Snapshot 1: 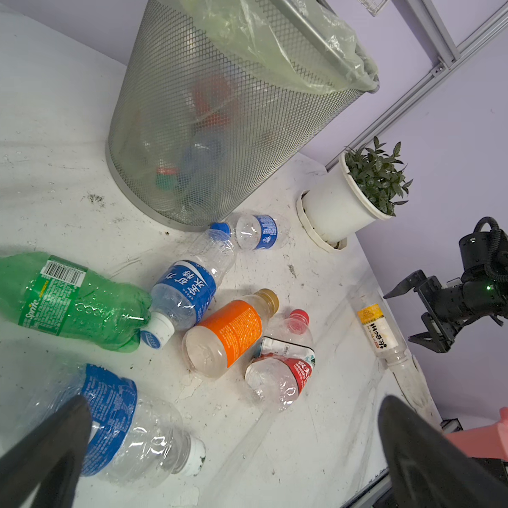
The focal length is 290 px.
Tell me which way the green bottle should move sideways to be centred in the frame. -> right
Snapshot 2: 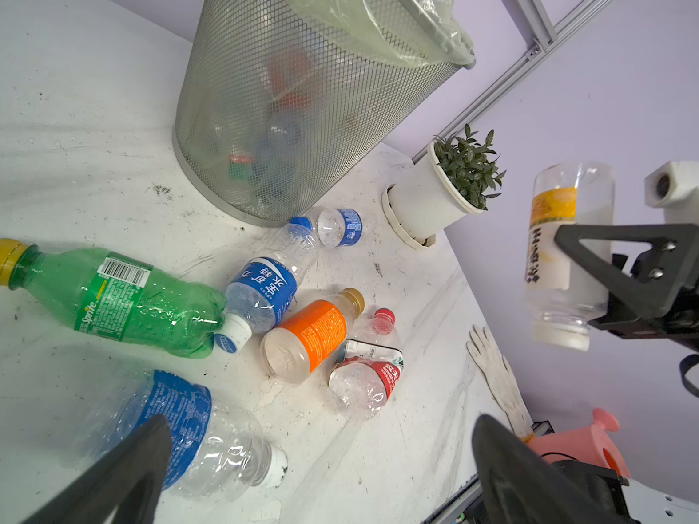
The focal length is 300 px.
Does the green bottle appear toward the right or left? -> left
